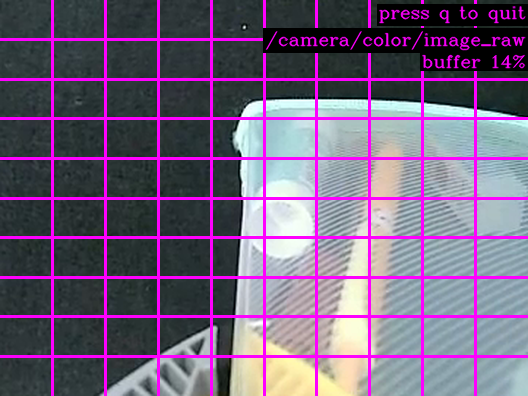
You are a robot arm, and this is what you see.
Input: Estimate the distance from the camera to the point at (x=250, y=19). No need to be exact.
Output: 235 mm
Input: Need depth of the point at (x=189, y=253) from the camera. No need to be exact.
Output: 237 mm
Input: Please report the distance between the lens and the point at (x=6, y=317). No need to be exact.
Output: 236 mm
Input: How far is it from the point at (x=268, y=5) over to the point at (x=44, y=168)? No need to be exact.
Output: 97 mm
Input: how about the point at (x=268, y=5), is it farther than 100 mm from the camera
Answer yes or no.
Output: yes
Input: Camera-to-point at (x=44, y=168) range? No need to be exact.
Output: 235 mm
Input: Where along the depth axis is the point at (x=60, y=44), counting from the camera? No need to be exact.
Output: 234 mm
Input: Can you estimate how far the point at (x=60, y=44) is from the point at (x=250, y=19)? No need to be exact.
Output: 66 mm
